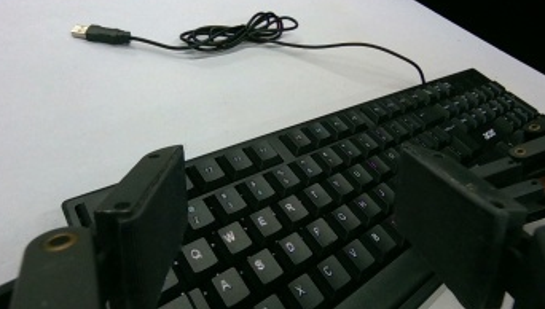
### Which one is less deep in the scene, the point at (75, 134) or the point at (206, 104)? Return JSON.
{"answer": "point at (75, 134)"}

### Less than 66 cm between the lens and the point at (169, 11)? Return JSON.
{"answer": true}

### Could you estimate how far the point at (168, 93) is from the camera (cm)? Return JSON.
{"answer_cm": 26.0}

